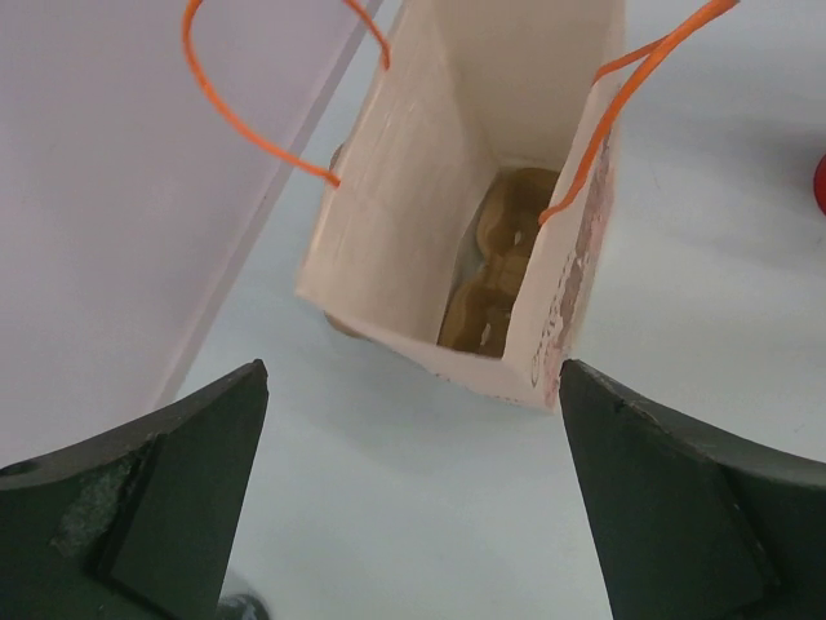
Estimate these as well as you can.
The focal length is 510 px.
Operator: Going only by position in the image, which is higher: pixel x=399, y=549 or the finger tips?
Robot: In the image, the finger tips appear higher than pixel x=399, y=549.
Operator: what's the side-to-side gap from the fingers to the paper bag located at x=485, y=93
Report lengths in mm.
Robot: It's 53 millimeters right.
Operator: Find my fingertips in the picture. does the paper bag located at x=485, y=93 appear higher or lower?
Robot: The paper bag located at x=485, y=93 is higher in the picture.
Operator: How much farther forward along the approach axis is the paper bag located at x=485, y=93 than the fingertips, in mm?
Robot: I'd say 276 millimeters.
